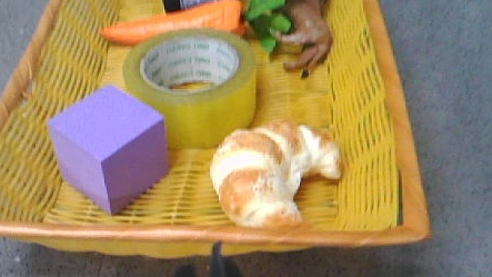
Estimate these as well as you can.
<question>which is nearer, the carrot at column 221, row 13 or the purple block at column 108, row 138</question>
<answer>purple block</answer>
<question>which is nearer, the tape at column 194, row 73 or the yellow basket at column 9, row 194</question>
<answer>yellow basket</answer>
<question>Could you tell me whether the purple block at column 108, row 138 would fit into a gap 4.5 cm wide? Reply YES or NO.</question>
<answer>NO</answer>
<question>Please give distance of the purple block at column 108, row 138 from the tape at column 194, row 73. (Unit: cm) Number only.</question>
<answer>16.0</answer>
